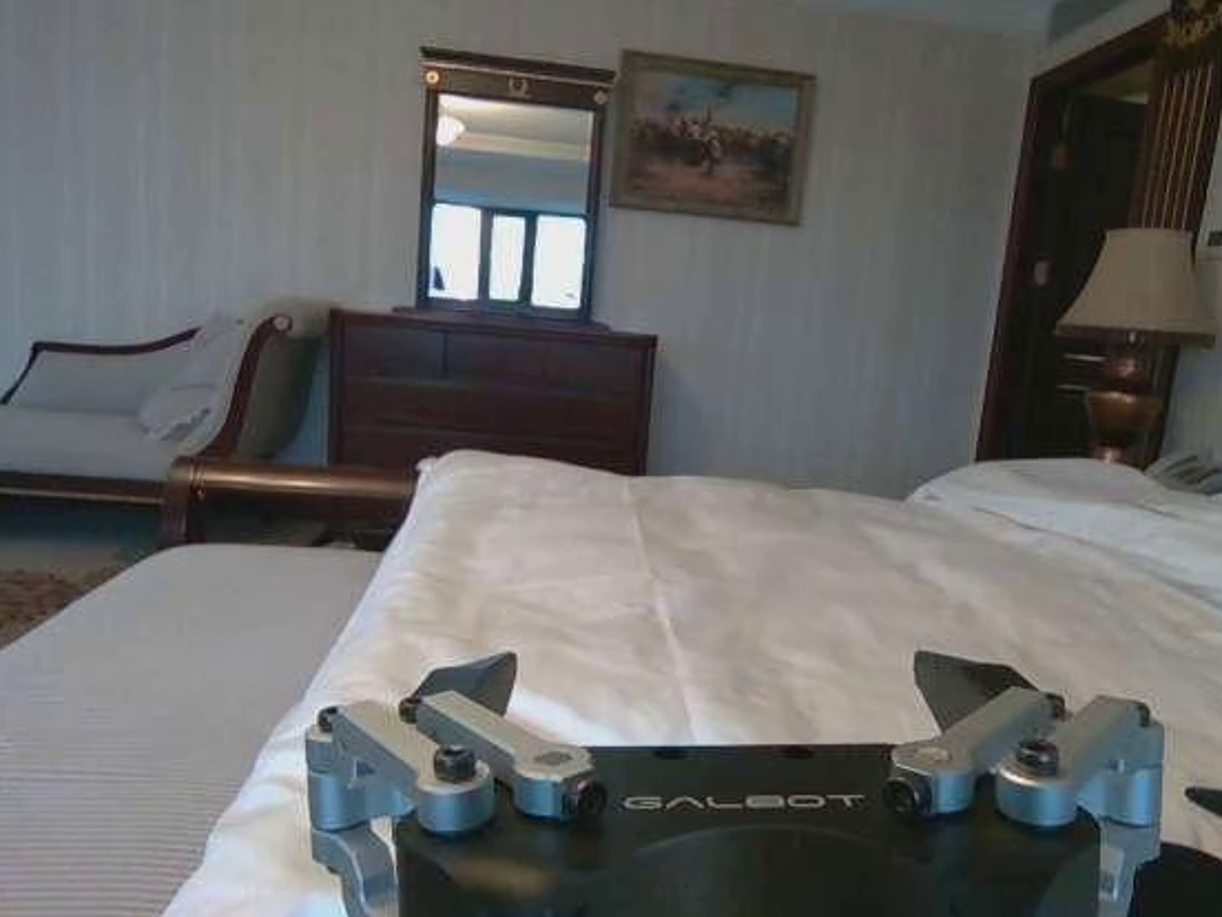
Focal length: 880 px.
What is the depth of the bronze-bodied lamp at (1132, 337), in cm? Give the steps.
True size ≈ 56.5 cm
Edge pixels: (1090, 414), (1188, 236)
Size in the image = sqrt((1188 - 1090)^2 + (414 - 236)^2) = 203 px
Depth = focal length * true size / size in the image = 880 * 56.5 / 203 = 244.9 cm
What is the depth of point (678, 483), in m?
1.605
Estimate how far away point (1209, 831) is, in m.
0.594
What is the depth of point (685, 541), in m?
1.199
